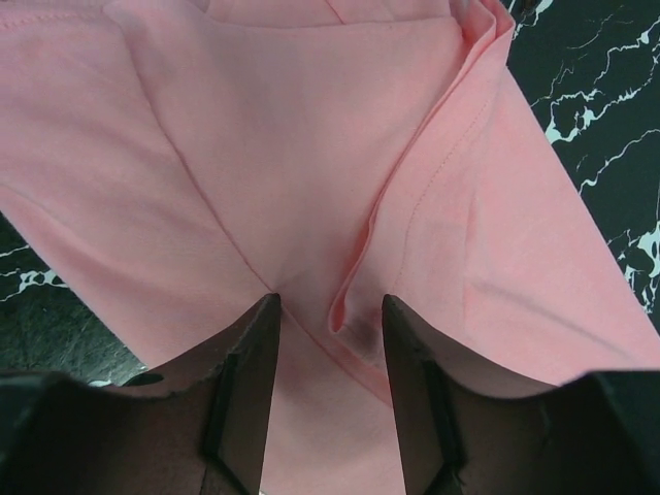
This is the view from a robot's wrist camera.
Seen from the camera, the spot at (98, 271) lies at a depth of one hundred thirty-four millimetres.
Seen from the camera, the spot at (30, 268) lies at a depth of one hundred thirty-six millimetres.
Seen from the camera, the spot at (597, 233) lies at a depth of two hundred eighteen millimetres.
